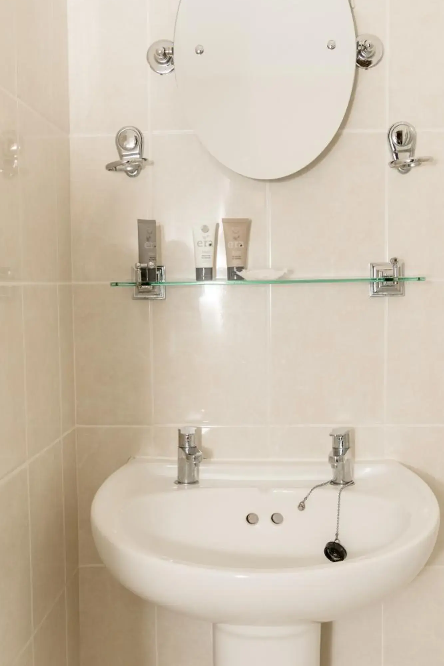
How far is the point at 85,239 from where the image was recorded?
4.50 ft

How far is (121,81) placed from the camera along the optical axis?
4.40 ft

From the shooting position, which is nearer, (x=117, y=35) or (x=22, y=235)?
(x=22, y=235)

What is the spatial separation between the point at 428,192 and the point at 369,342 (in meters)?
0.29

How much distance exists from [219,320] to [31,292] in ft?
1.26

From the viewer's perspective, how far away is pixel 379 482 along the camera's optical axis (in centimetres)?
134

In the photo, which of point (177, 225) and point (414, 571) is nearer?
point (414, 571)

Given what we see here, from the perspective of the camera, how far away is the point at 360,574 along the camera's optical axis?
101cm

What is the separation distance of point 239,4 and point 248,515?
0.90 meters

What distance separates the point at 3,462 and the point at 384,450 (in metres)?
0.72

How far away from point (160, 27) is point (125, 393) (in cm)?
68

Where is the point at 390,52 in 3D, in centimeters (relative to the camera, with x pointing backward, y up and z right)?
(-134, 51, 31)

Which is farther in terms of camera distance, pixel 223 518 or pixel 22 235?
pixel 223 518

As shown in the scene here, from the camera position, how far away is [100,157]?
136 cm

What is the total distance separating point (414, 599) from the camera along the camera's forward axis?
1.43m

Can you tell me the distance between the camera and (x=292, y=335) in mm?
1385

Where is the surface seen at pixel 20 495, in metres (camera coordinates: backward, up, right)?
(-1.08, -0.23, -0.29)

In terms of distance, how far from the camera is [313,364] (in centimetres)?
139

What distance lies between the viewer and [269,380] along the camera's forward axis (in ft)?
4.57

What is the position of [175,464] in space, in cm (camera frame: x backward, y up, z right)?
(-137, -24, -8)

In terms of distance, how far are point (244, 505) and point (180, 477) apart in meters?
0.12
